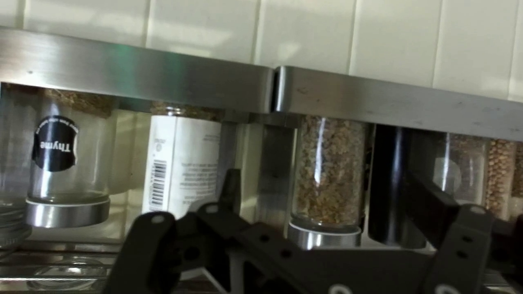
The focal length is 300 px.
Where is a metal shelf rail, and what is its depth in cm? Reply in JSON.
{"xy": [392, 102], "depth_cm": 17.0}
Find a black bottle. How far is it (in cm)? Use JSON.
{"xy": [390, 183], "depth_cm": 20.7}
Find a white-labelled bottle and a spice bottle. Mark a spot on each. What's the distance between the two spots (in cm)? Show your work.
White-labelled bottle: pixel (179, 158), depth: about 16.0 cm
Spice bottle: pixel (327, 171), depth: about 16.9 cm
Offset across the image: about 8.1 cm
Depth offset = 16.9 - 16.0 = 0.9 cm
Total distance = sqrt(offset across the image^2 + depth offset^2) = sqrt(8.1^2 + 0.9^2) = 8.1 cm
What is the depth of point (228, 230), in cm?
9.8
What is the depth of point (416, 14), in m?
0.267
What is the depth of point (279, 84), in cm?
15.9
